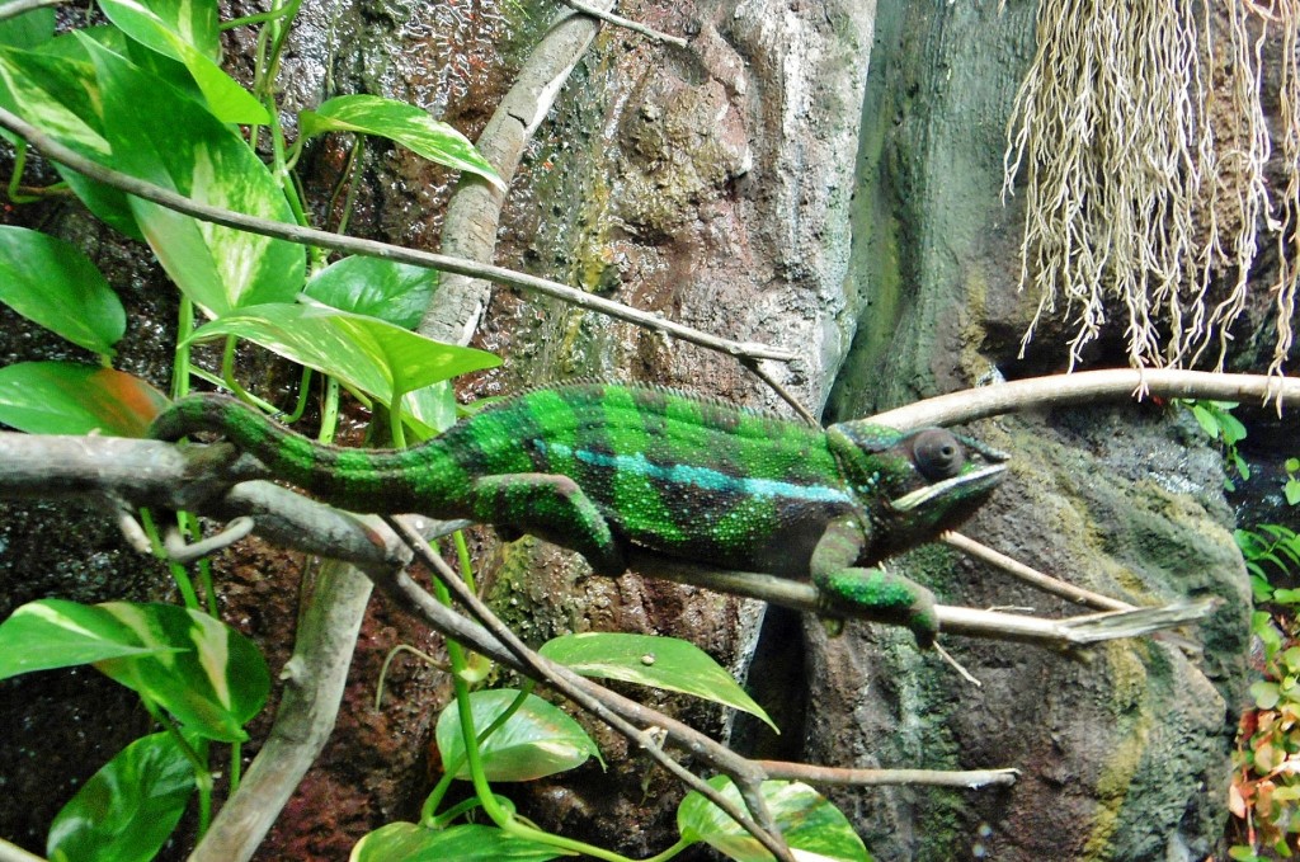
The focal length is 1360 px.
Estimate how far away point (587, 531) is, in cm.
47.8
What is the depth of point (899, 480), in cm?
50.8
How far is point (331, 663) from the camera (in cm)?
54.0
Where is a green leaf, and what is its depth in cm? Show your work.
Location: (349, 347)
Edges: (202, 326), (498, 363)
Size in pixels = √((498 - 202)² + (363 - 326)²) = 298 px
Actual size ≈ 9.3 cm
Depth = focal length × actual size / size in pixels = 1360 × 9.3 / 298 = 42.4 cm
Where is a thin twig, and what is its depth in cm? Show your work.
Location: (942, 613)
Edges: (635, 568), (1200, 617)
Size in pixels = √((1200 - 635)² + (617 - 568)²) = 567 px
Actual size ≈ 19.2 cm
Depth = focal length × actual size / size in pixels = 1360 × 19.2 / 567 = 46.1 cm
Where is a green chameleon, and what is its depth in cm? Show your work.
Location: (658, 483)
Edges: (151, 431), (964, 516)
Size in pixels = √((964 - 151)² + (516 - 431)²) = 817 px
Actual size ≈ 29.9 cm
Depth = focal length × actual size / size in pixels = 1360 × 29.9 / 817 = 49.8 cm
